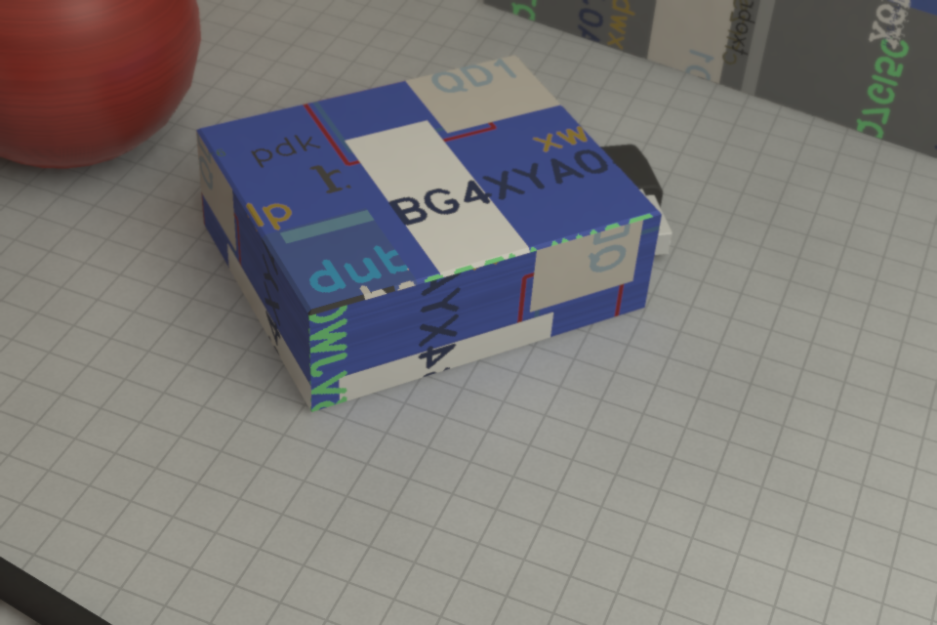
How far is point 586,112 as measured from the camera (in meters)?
0.403

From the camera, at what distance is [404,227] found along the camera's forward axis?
317 millimetres

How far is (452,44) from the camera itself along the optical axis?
42.5 cm

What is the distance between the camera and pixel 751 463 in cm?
31.2

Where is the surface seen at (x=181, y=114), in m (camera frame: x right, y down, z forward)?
(-0.076, -0.052, 0.392)

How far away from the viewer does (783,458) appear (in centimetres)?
31.3

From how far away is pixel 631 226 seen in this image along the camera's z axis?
324 millimetres

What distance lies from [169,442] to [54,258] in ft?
0.218

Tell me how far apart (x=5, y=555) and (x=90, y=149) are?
108 millimetres

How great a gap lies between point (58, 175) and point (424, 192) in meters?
0.103

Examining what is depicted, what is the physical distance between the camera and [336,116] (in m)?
0.345

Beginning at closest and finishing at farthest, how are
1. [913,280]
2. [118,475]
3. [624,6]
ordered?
[118,475] < [913,280] < [624,6]

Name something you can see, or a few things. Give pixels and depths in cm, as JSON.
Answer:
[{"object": "box", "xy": [422, 227], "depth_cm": 31.7}]

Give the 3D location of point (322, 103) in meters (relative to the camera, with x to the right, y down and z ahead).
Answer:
(-0.034, -0.049, 0.349)

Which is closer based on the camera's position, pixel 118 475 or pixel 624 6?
pixel 118 475

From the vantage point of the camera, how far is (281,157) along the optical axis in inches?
13.08

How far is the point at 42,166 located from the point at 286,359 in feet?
0.287

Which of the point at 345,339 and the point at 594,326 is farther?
the point at 594,326
